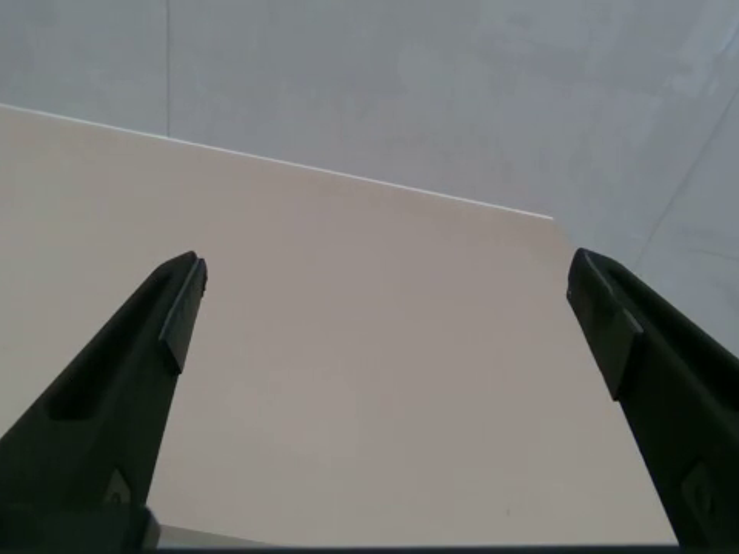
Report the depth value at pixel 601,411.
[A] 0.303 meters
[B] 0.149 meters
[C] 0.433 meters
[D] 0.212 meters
[C]
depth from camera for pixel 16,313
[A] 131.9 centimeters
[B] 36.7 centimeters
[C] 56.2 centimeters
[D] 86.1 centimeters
[B]
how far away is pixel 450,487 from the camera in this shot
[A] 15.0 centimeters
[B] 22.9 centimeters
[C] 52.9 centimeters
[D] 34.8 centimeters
[D]
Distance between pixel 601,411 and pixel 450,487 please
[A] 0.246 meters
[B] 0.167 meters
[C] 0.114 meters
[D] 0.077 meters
[B]
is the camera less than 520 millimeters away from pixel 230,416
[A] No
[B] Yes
[B]
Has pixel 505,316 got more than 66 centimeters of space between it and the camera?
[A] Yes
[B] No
[B]
